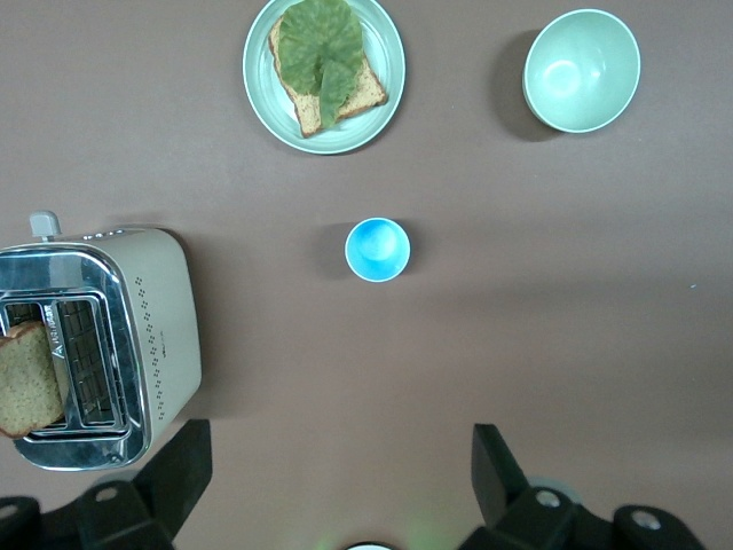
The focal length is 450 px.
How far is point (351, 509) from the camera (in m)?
0.696
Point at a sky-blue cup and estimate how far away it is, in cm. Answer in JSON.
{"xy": [378, 245], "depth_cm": 60.3}
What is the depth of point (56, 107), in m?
0.569
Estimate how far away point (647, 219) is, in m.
0.604
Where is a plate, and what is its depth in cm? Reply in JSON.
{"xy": [273, 108], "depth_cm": 56.0}
